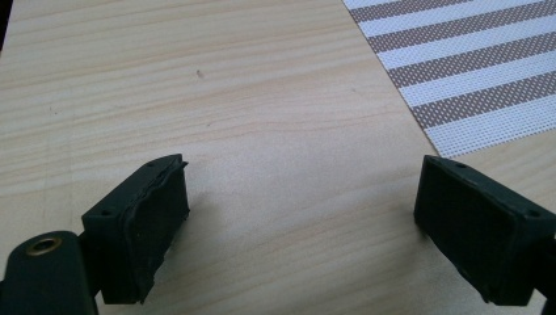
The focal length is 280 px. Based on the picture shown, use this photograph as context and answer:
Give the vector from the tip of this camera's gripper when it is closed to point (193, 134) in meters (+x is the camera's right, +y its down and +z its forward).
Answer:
(-0.045, -0.016, 0.003)

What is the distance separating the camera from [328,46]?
0.139 meters

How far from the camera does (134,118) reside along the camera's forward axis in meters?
0.119

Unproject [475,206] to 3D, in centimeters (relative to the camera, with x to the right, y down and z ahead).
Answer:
(4.8, 1.2, 6.7)

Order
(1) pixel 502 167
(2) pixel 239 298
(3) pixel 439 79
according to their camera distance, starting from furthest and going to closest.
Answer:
(3) pixel 439 79 > (1) pixel 502 167 > (2) pixel 239 298

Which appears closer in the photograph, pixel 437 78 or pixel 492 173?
pixel 492 173

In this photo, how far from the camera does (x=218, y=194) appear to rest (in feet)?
0.341

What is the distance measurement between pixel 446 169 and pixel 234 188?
6.9cm

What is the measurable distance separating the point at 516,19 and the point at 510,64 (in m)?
0.037

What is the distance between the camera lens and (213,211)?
101mm

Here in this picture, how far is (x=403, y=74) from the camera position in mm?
130

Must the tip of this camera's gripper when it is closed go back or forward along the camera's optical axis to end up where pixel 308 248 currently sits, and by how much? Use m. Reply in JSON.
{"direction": "back", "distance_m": 0.017}

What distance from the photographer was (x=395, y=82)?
0.128m

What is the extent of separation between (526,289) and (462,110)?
3.22 inches

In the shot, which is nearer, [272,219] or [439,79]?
[272,219]

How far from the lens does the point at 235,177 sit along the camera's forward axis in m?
0.107

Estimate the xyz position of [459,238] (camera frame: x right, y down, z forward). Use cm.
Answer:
(4.7, 2.1, 7.3)

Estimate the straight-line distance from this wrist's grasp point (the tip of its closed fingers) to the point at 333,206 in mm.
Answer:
18

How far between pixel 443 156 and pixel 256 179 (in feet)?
0.242

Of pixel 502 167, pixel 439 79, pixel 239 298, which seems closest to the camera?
pixel 239 298

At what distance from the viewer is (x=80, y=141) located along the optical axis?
4.49 inches

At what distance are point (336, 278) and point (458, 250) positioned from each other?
3.6 cm

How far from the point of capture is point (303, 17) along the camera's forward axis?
5.88 inches

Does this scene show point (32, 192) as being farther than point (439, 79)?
No

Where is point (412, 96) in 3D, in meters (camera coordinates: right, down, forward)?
(0.060, -0.027, 0.124)

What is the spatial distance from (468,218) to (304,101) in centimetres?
7.5

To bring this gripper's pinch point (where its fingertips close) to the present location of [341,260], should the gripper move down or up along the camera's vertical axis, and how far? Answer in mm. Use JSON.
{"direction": "down", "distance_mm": 28}
